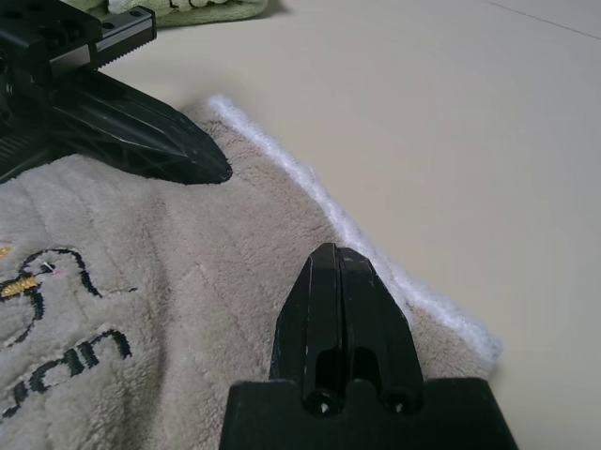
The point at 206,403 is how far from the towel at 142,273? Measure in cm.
4.4 cm
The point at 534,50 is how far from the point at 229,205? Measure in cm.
26.2 cm
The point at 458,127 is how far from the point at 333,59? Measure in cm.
9.8 cm
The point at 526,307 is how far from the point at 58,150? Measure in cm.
18.7 cm
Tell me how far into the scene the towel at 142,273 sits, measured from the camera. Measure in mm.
111 mm
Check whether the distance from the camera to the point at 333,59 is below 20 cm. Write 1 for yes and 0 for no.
0
